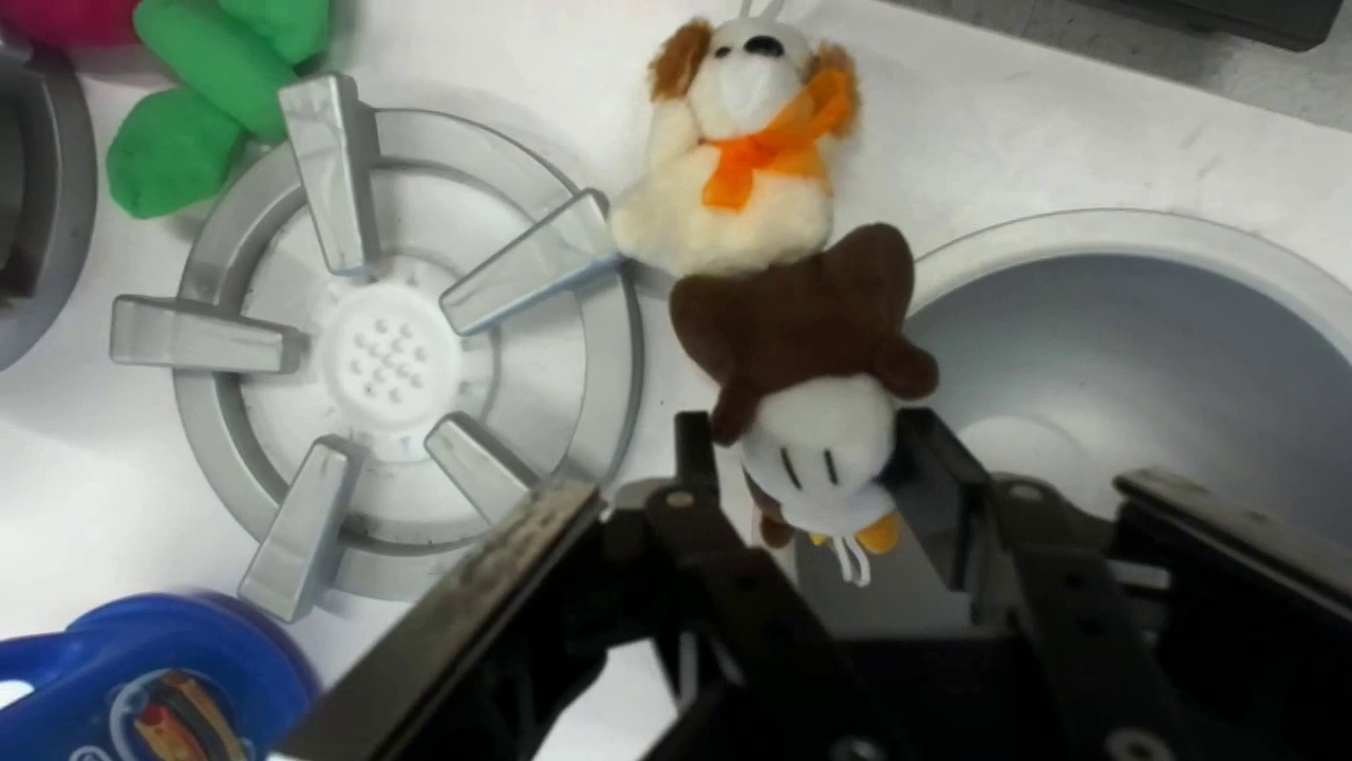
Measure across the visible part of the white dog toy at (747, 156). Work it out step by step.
Physical size ≈ 4.3 cm
Edges: (651, 131), (832, 178)
Size in the image = √((832 - 651)² + (178 - 131)²) = 187 px
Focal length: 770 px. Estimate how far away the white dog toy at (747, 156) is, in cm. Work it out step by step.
Distance from the camera = focal length · physical size / size in the image = 770 · 4.3 / 187 = 17.7 cm
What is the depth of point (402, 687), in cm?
8.5
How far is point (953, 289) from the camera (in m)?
0.201
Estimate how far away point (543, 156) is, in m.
0.216
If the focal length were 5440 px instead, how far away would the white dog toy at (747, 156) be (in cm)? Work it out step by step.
Distance from the camera = focal length · physical size / size in the image = 5440 · 4.3 / 187 = 125.1 cm
